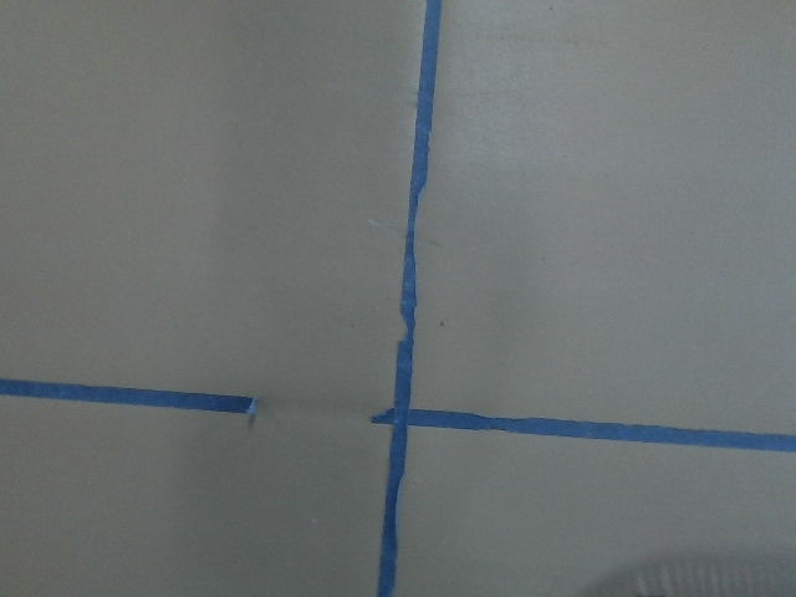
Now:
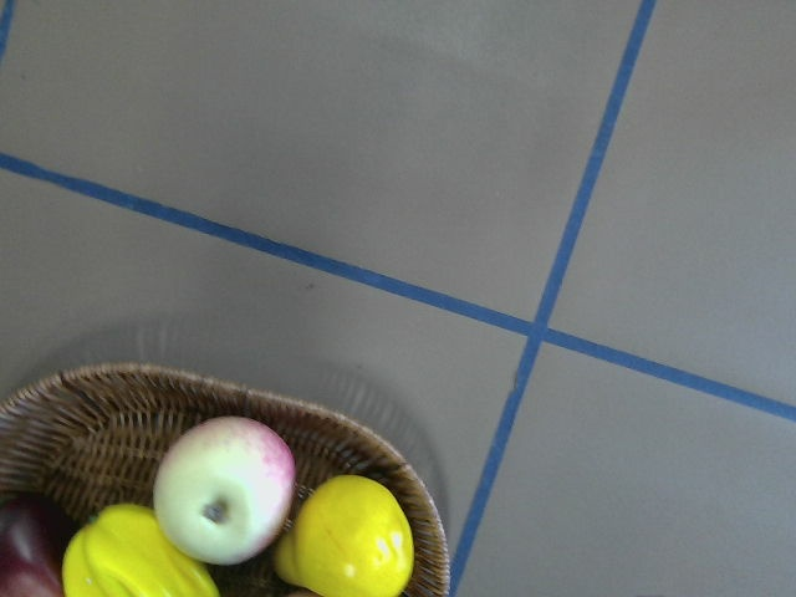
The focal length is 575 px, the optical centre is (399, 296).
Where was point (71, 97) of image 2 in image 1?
[503, 333]
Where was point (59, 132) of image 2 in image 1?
[499, 373]
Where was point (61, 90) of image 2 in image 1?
[490, 328]
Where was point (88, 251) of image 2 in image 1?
[564, 496]
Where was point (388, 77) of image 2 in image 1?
out of view
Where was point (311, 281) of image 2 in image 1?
out of view
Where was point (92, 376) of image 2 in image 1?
out of view
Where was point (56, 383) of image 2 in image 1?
out of view
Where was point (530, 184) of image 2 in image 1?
out of view
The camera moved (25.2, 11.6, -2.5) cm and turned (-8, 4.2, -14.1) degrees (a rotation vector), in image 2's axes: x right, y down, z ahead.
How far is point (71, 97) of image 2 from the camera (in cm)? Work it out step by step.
Match in image 1: (503, 333)
Lens distortion: small
Without the rotation = (503, 333) rotated by (8, -4.2, 14.1) degrees = (458, 272)
Parallax in x = 458 - 71 = 387 px
Pixels from centre = 458 - 399 = 59 px
Depth = (focal length * move right - pixels from centre * move ahead) / parallax = (575 * 25.2 - 59 * (-2.5)) / 387 = (14490 - (-147.5)) / 387 = 14637.5 / 387 = 37.8 cm
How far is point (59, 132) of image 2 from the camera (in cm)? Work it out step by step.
Match in image 1: (499, 373)
Lens distortion: small
Without the rotation = (499, 373) rotated by (8, -4.2, 14.1) degrees = (444, 309)
Parallax in x = 444 - 59 = 385 px
Pixels from centre = 444 - 399 = 45 px
Depth = (focal length * move right - pixels from centre * move ahead) / parallax = (575 * 25.2 - 45 * (-2.5)) / 385 = (14490 - (-112.5)) / 385 = 14602.5 / 385 = 37.9 cm
